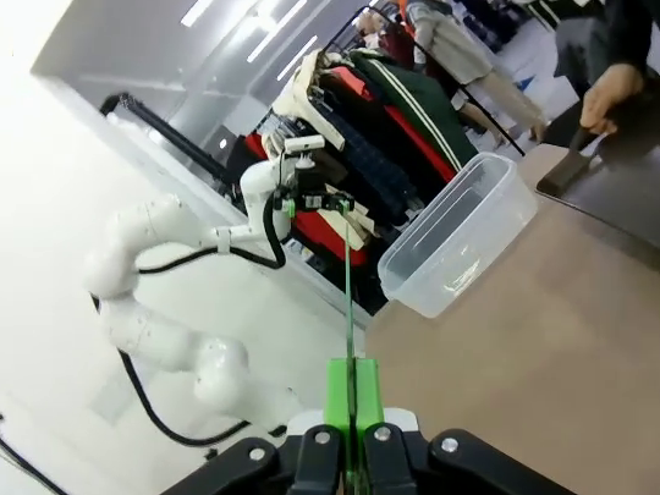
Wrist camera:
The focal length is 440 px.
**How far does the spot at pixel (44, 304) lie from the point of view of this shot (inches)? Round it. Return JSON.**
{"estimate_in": 77}

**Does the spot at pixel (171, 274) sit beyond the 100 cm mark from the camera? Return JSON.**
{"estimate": true}

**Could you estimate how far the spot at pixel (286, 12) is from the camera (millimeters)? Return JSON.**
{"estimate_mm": 4842}

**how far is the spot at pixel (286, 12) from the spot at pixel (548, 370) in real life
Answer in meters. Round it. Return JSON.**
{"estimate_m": 5.37}

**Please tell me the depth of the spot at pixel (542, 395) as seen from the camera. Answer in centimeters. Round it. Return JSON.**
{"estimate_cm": 44}

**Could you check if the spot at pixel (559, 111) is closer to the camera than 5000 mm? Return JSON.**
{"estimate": true}

